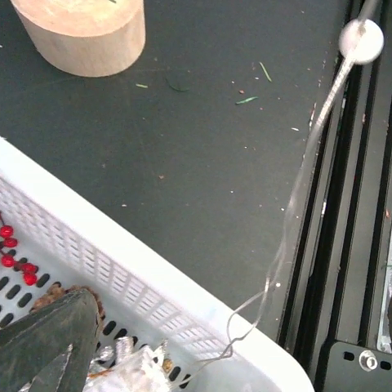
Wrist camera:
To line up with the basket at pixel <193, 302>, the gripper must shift left.
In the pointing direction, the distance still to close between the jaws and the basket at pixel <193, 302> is 0.043 m.
